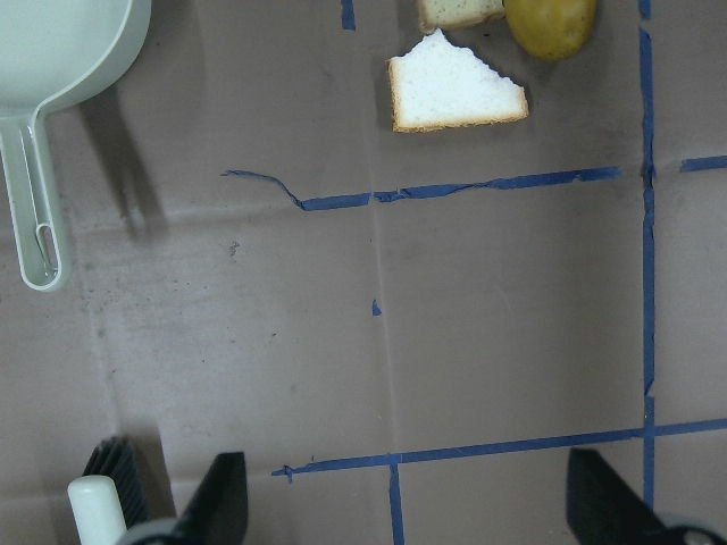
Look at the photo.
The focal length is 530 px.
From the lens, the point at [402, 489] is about 0.492m away.
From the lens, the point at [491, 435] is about 0.484m away.
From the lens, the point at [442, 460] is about 0.487m away.
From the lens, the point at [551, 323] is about 0.466m away.
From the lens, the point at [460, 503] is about 0.496m away.
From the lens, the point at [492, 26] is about 0.421m away.
